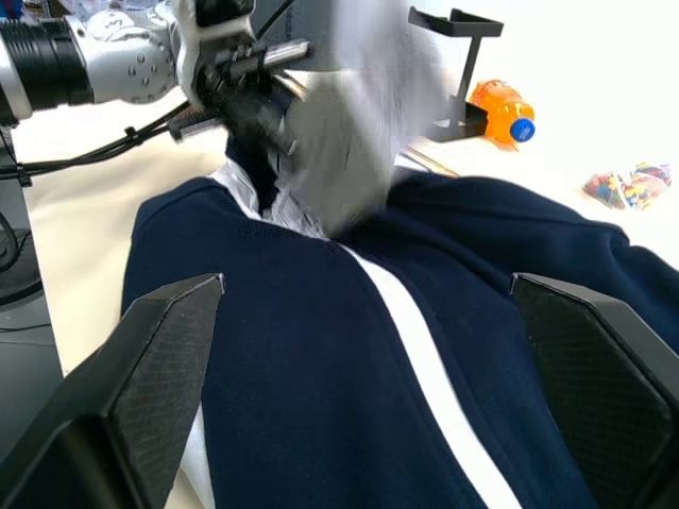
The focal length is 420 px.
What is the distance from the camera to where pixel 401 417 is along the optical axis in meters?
0.165

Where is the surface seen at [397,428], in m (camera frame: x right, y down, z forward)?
(0.023, 0.067, 0.161)

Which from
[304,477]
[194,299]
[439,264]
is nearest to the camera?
[194,299]

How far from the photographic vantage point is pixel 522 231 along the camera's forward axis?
0.836 ft

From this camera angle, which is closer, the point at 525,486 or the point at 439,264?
the point at 525,486

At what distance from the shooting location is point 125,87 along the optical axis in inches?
11.54

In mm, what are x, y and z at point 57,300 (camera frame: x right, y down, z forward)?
(-169, 28, 248)

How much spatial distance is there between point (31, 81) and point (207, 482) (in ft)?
0.884

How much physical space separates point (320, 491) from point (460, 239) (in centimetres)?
17.4

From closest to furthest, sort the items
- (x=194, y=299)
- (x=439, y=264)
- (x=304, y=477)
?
(x=194, y=299) < (x=304, y=477) < (x=439, y=264)

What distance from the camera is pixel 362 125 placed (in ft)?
0.655

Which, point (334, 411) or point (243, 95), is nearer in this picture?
point (334, 411)

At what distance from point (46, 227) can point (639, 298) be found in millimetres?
388

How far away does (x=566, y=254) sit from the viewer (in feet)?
0.800

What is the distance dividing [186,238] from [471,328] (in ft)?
0.569

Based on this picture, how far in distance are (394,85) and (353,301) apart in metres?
0.106

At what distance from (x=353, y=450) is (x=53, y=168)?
343 mm

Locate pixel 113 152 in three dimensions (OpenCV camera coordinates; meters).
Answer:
(-0.197, -0.089, 0.359)

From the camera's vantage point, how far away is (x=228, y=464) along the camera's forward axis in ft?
0.490

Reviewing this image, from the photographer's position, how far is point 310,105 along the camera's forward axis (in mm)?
214

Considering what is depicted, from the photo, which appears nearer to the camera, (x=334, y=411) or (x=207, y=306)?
(x=207, y=306)

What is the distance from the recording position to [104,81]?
11.14 inches

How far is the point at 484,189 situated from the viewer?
276 millimetres
